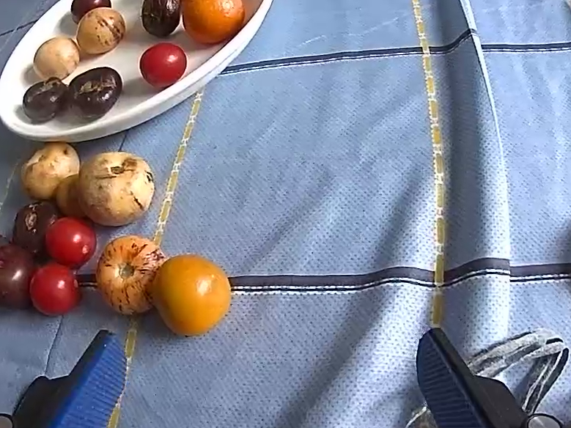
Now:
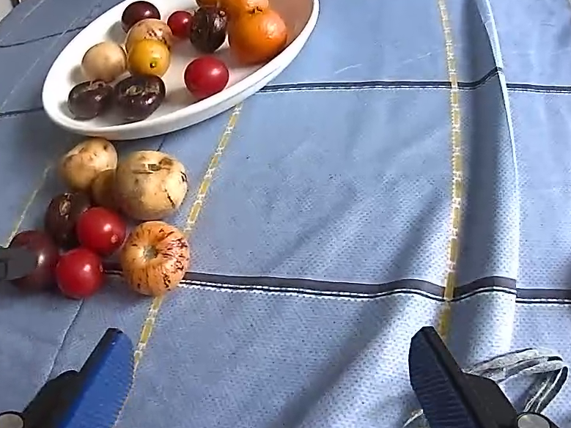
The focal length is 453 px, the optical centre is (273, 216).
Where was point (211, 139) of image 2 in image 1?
[174, 131]
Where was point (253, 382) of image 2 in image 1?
[246, 389]
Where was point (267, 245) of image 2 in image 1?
[244, 241]
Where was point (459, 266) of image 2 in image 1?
[447, 248]
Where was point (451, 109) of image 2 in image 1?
[425, 77]
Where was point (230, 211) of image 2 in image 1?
[202, 207]
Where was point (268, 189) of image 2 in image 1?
[239, 180]
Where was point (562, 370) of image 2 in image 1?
[563, 351]
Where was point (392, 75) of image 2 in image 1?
[359, 45]
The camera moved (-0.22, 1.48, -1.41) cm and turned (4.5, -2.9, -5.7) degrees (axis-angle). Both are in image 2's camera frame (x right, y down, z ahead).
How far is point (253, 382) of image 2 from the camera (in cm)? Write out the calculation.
In image 1: (246, 389)
Lens distortion: too large to triangulate
Depth ≈ 20.8 cm
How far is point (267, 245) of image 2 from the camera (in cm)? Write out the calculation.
In image 1: (244, 241)
Lens distortion: small
Corrected for the turn = (244, 241) rotated by (-4.5, 2.9, 5.7) degrees = (263, 275)
Disparity in y = 275 - 245 = 30 px
Pixels from centre = 275 - 216 = 59 px
Depth = (focal length * move down - pixels from centre * move ahead) / disparity = (453 * 1.48 - 59 * (-1.41)) / 30 = (670.44 - (-83.19)) / 30 = 753.63 / 30 = 25.1 cm
